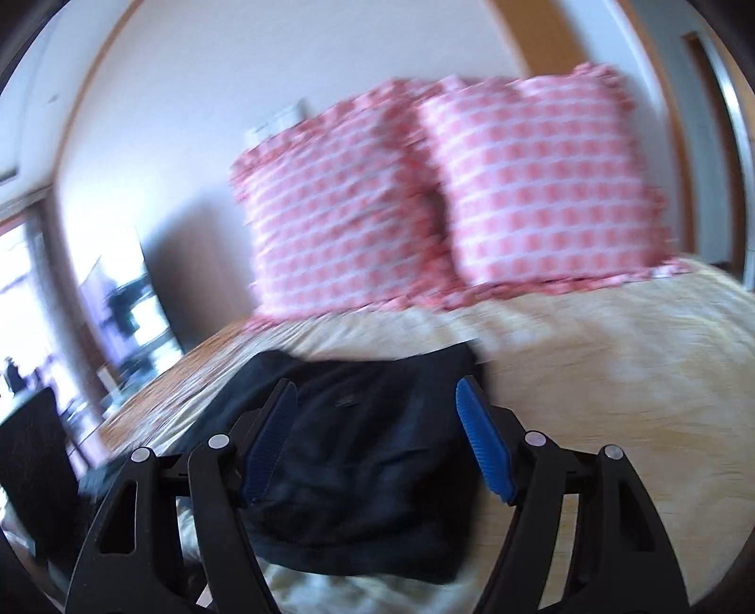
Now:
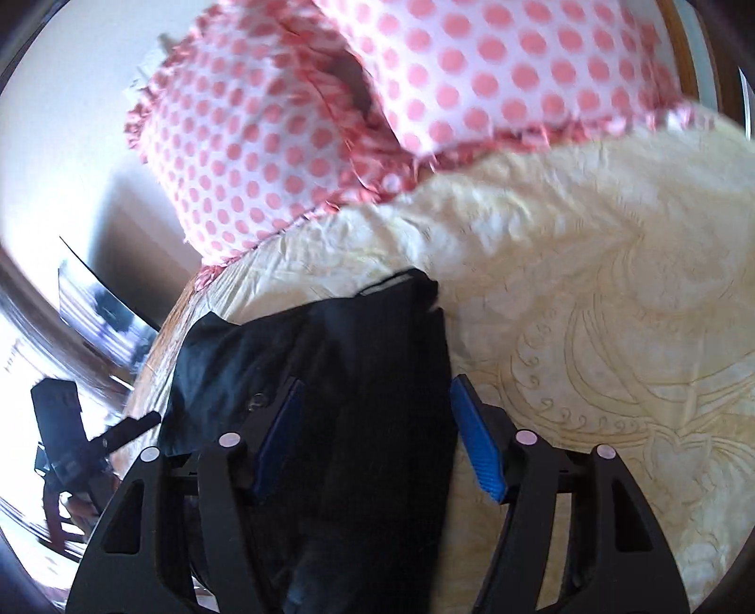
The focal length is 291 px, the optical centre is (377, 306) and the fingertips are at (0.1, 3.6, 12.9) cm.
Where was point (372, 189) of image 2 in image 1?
[436, 300]
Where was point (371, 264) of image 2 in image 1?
[428, 347]
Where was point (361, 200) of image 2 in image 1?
[426, 306]
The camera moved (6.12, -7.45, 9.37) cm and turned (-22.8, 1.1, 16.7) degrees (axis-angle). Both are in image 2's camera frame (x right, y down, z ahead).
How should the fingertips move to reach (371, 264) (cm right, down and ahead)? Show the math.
Match in image 1: (428, 347)
Lens distortion: small
Corrected for the turn = (428, 347) rotated by (22.8, -1.1, -16.7) degrees = (416, 215)
Disparity in y = 215 - 264 = -49 px
Pixels from centre = 215 - 306 = -91 px
Depth = (focal length × move down - pixels from centre × move ahead) / disparity = (291 × (-7.45) - (-91) × 9.37) / (-49) = (-2167.95 - (-852.67)) / (-49) = -1315.28 / (-49) = 26.8 cm
Right of the camera = (x - centre x) × depth / focal length = (371 - 377) × 26.8 / 291 = -0.6 cm
Down from the camera = (y - centre y) × depth / focal length = (264 - 306) × 26.8 / 291 = -3.9 cm
From the fingertips = (right, down, depth) - fingertips = (-0.6, -3.9, 26.8) - (0.1, 3.6, 12.9) = (-0.7, -7.5, 13.9) cm
Would the fingertips close on that exact spot? no
